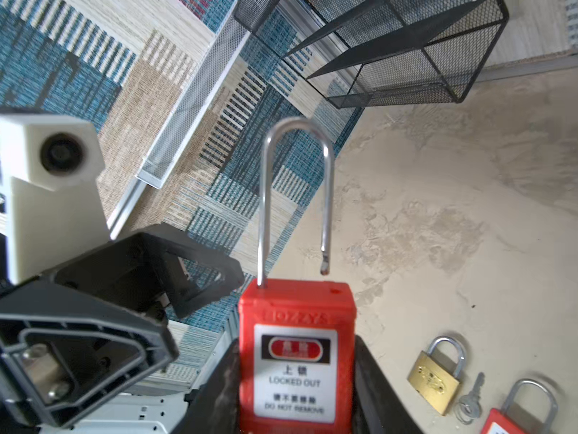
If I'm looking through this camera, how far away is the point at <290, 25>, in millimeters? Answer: 612 millimetres
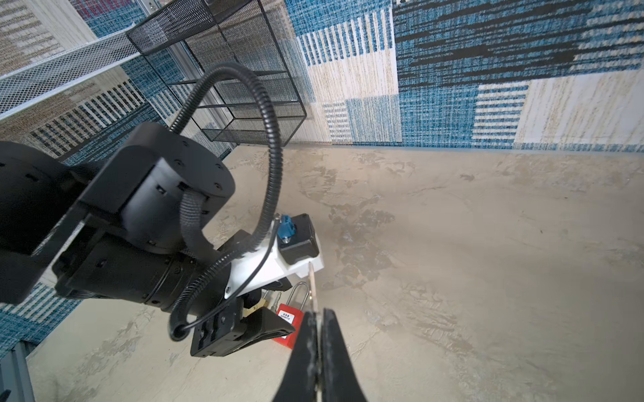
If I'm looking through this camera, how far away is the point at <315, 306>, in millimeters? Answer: 132 millimetres
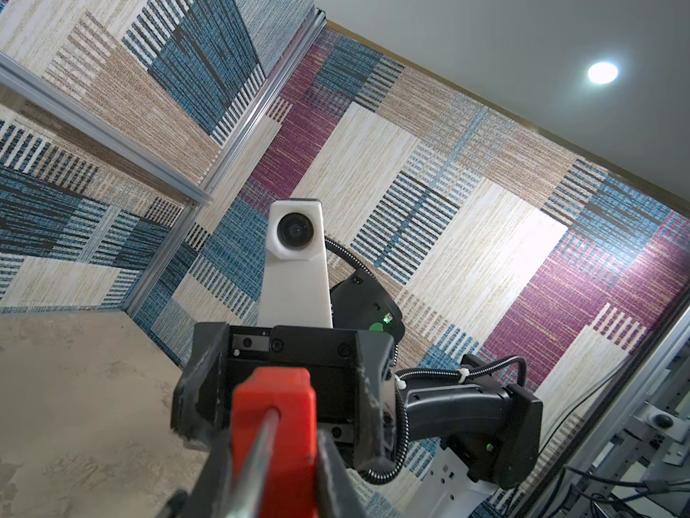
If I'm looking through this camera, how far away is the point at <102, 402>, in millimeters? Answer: 518 millimetres
